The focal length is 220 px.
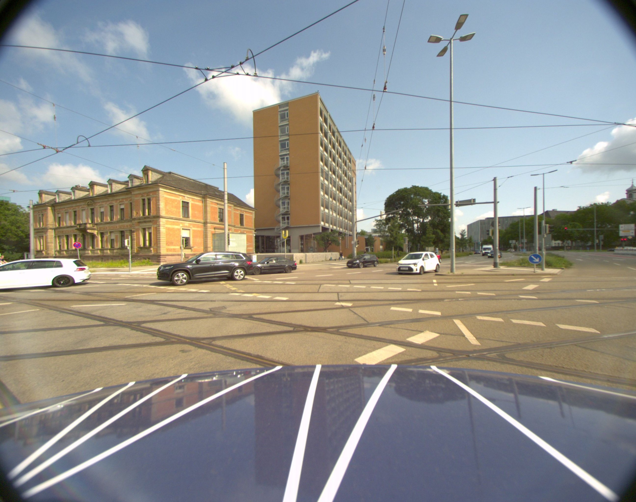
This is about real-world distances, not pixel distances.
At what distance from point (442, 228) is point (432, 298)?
57250mm

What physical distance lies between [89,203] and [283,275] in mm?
40817

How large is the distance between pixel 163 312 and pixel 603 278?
20.6 metres

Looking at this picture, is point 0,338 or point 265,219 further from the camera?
point 265,219

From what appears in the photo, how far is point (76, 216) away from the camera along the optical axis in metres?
38.7

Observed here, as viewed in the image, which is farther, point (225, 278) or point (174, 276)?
point (225, 278)

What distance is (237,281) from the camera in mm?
12176

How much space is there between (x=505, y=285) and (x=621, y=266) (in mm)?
19819

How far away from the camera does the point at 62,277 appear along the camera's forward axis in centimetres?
1057

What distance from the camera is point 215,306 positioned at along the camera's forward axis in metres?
7.07

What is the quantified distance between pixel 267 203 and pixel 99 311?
51781 mm

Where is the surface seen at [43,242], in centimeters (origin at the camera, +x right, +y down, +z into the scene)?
(-5108, -201, 4134)

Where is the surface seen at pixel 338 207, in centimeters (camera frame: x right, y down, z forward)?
(566, -1351, 6494)

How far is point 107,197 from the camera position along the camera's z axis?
114 ft

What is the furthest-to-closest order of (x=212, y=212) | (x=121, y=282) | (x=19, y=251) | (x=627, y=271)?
(x=19, y=251)
(x=212, y=212)
(x=627, y=271)
(x=121, y=282)

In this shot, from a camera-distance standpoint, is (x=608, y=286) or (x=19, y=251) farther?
(x=19, y=251)

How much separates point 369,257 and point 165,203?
91.7 ft

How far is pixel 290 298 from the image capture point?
7.95 metres

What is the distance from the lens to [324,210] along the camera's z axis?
54713mm

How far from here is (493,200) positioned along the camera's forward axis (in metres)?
17.2

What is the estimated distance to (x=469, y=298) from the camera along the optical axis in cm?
742

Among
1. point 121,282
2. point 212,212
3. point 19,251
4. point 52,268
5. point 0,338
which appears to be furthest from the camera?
point 19,251

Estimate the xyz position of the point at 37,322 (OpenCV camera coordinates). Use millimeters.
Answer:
(-7112, 1740, 5640)
